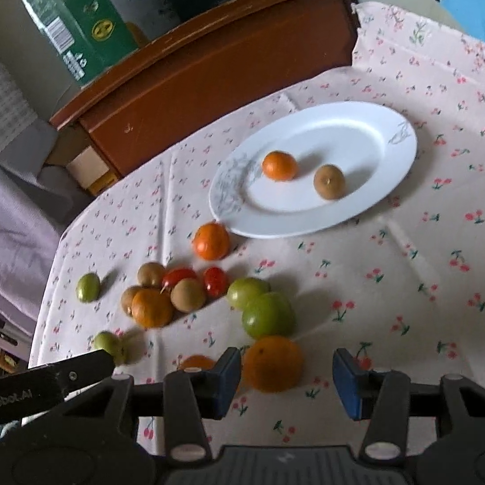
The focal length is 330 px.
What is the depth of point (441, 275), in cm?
18.7
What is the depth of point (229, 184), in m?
0.319
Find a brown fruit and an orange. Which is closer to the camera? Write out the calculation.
Brown fruit: pixel (329, 183), depth: about 24.3 cm
Orange: pixel (280, 167), depth: about 28.1 cm
Compare the depths: 24.3 < 28.1
Closer: brown fruit
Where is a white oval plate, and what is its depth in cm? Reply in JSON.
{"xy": [364, 138], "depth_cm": 29.4}
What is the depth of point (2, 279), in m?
0.532
